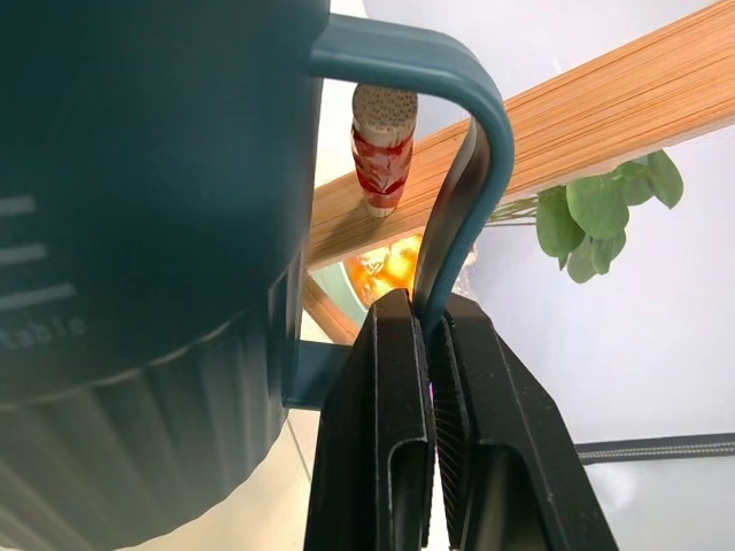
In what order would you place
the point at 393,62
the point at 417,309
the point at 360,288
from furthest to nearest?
the point at 360,288 > the point at 417,309 > the point at 393,62

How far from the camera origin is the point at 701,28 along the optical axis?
4.27 inches

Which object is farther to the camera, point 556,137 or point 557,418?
point 556,137

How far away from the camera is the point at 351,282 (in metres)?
0.380

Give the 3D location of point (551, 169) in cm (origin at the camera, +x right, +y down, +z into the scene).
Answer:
(5.3, -2.9, 12.5)

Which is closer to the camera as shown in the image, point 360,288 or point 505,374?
point 505,374

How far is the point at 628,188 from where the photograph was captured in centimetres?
40.2

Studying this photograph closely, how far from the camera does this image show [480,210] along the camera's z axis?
67 millimetres

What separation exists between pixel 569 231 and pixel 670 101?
12.00 inches

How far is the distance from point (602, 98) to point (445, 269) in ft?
0.284

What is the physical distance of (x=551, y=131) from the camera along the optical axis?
0.415 ft

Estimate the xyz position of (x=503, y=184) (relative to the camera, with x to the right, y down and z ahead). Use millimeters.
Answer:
(20, -13, 64)

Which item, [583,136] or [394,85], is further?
[583,136]

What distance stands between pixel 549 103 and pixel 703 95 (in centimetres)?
3.6

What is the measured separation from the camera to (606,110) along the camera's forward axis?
12.3cm

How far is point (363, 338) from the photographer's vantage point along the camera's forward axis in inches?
2.94

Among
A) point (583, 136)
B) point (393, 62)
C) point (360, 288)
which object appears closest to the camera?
point (393, 62)

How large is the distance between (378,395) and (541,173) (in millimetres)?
92

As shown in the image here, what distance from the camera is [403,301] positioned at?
8.4 cm

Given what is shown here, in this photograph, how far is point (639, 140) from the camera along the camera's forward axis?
0.118 m

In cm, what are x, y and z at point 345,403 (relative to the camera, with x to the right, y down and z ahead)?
(-0.2, 1.8, 6.5)

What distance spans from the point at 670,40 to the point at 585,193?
0.275m

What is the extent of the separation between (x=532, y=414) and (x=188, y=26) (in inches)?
2.93
